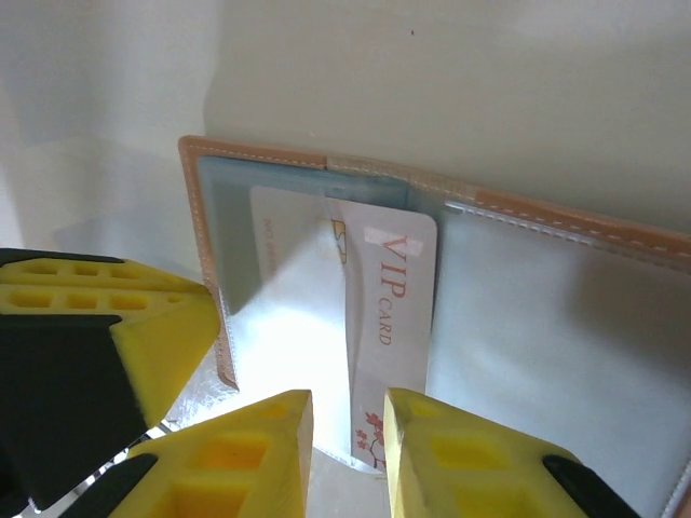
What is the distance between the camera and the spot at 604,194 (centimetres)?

It's 7.8cm away.

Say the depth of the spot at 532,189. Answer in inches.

The spot at 532,189 sits about 3.4in away.

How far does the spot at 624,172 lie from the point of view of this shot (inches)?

3.0in, roughly.

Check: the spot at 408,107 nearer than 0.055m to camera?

no

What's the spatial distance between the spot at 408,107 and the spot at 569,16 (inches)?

approx 1.3in

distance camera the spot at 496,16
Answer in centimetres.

Roughly 7.8cm from the viewpoint.

